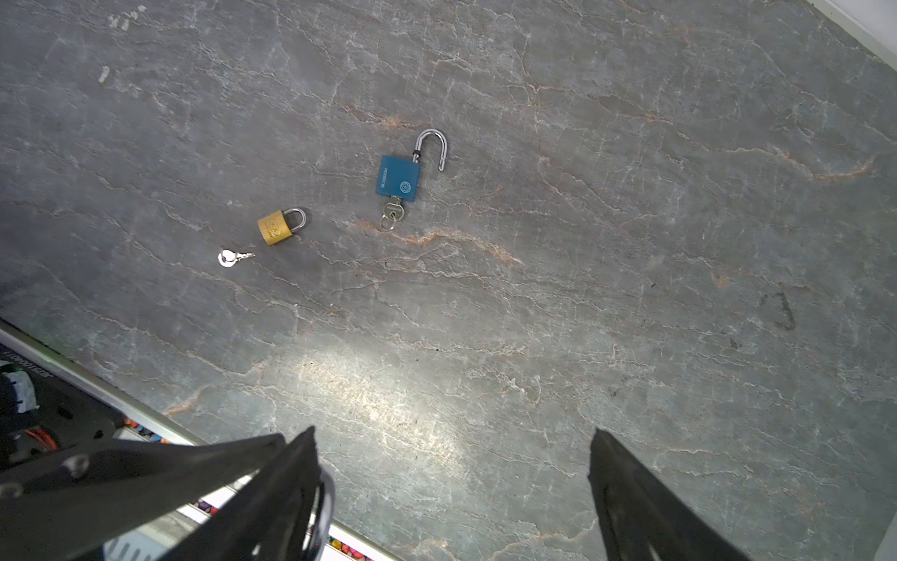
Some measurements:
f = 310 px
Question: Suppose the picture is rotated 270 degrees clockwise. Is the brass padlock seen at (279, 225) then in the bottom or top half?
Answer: Bottom.

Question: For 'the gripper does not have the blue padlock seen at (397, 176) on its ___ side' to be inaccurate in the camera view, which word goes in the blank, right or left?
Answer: Left.

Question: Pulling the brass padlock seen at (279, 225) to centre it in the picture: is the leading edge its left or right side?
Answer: Right.

